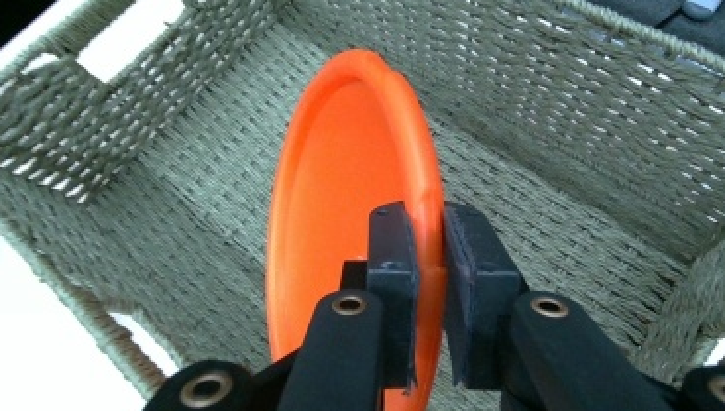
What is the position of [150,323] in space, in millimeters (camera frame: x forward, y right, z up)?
(234, -114, -63)

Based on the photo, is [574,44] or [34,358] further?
[34,358]

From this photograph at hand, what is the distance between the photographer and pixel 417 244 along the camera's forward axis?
0.308 ft

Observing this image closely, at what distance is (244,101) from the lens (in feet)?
1.19

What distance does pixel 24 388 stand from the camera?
316 millimetres

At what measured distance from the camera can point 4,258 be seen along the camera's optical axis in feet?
1.18

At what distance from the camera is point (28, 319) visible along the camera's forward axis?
0.34 meters

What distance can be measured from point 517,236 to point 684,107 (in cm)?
11.9

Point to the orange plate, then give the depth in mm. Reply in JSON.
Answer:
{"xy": [352, 225], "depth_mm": 200}

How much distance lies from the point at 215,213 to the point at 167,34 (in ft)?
0.44

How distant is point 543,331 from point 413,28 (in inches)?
10.96

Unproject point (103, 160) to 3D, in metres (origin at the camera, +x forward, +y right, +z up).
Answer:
(0.336, -0.199, 0.035)

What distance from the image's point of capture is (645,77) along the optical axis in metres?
0.21

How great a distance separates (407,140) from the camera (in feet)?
0.36

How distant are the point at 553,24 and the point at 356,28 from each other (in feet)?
0.58

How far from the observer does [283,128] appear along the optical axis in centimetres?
34.4

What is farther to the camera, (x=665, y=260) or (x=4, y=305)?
(x=4, y=305)

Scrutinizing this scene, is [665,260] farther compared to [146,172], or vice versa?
[146,172]
